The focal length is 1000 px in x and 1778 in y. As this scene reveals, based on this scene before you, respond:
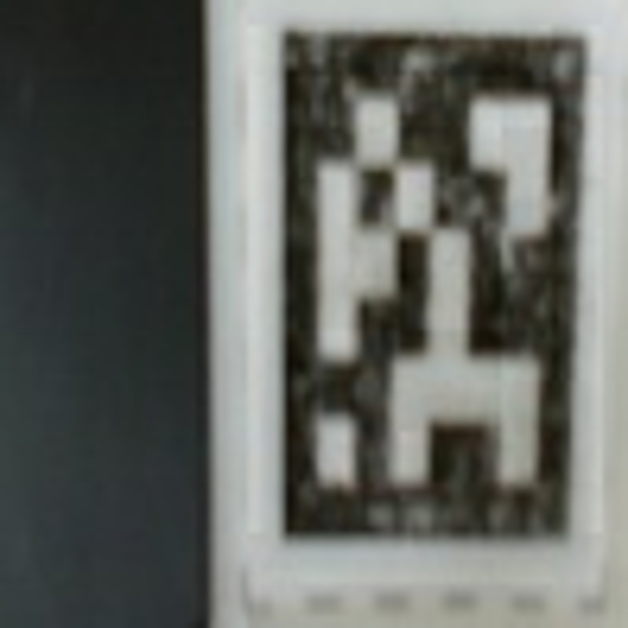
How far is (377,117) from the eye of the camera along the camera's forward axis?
70 mm

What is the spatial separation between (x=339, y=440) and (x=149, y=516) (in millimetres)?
55

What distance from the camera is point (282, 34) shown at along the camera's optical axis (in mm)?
69

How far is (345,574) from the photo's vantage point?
0.075 meters

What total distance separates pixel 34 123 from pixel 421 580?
60mm

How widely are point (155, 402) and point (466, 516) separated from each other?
2.20 inches

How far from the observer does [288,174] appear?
7.1cm

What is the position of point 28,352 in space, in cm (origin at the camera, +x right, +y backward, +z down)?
(-3.3, -11.9, 0.2)

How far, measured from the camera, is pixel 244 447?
74mm

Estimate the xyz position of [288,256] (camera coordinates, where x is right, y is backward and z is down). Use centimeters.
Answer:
(-0.2, -7.2, -0.2)

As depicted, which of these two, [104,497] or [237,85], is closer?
[237,85]

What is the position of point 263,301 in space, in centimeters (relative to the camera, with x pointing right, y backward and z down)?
(-0.4, -7.2, -0.1)

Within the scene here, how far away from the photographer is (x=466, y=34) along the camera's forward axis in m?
0.069

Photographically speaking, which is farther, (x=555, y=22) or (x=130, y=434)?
(x=130, y=434)

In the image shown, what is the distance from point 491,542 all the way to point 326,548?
1.2 cm

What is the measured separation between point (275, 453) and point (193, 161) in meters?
0.047

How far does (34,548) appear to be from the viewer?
0.123m

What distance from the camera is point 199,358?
12.1 cm

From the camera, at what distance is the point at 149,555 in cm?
12.4

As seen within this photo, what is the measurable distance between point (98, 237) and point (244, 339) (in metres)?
0.049
